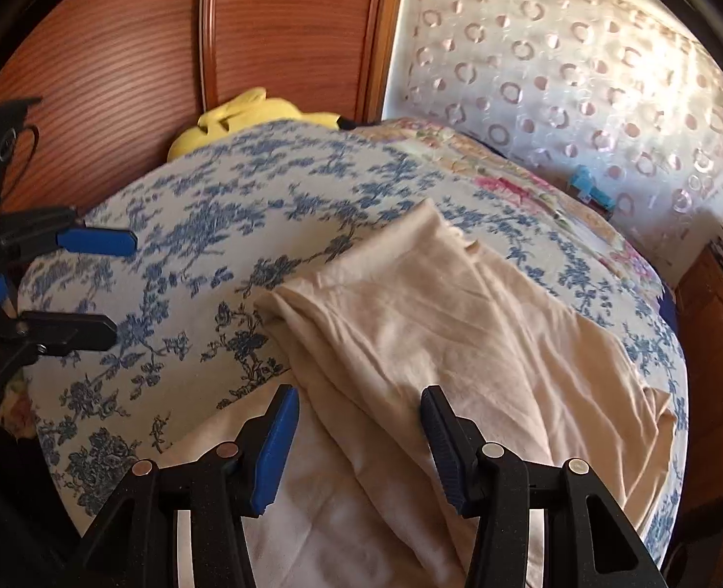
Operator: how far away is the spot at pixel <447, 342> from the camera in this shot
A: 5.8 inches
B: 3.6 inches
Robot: A
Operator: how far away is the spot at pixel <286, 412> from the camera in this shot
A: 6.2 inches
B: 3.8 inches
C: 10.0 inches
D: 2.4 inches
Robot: B
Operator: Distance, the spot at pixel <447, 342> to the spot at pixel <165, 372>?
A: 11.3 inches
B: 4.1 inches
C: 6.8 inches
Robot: C
